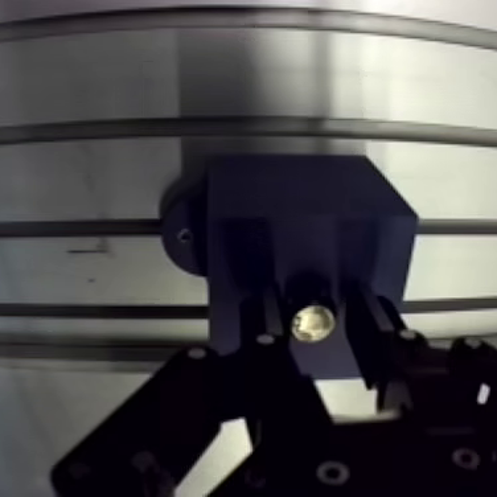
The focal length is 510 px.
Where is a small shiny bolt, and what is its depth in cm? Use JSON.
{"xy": [313, 321], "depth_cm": 17.7}
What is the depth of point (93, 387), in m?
0.28
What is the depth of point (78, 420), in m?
0.29
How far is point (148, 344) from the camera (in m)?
0.28
